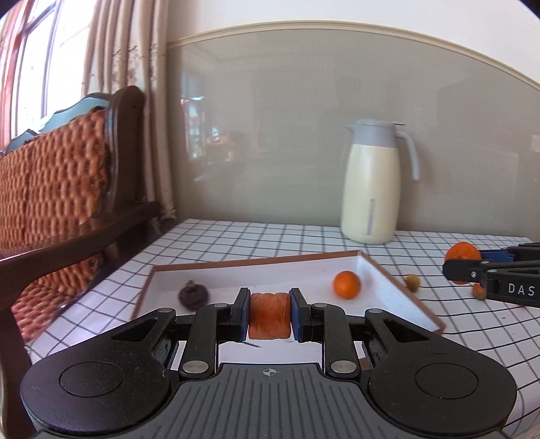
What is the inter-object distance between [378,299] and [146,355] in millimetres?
350

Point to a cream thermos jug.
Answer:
(371, 188)

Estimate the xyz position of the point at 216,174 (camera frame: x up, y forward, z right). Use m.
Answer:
(0.169, 0.702, -0.152)

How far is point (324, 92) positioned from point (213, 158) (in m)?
0.360

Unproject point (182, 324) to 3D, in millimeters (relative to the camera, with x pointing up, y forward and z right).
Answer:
(-35, 89, -33)

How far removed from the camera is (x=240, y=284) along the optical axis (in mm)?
381

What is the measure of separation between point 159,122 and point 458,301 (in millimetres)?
820

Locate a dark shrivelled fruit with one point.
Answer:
(192, 294)

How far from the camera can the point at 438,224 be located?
622mm

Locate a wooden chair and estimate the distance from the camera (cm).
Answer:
(68, 188), 54.4 cm

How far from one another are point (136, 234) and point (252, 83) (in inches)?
20.27

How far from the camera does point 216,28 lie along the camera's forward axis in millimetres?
560

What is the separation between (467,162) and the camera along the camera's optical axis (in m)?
0.545

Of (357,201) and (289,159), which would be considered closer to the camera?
(357,201)

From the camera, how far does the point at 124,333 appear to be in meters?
0.073

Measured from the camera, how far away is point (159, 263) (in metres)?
0.459

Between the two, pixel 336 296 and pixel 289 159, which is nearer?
pixel 336 296

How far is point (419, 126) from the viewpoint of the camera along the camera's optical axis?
55.0 centimetres

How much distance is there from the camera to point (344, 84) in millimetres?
556

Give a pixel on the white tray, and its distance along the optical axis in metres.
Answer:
[236, 275], 0.375 metres

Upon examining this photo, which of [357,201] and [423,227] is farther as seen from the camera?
[423,227]
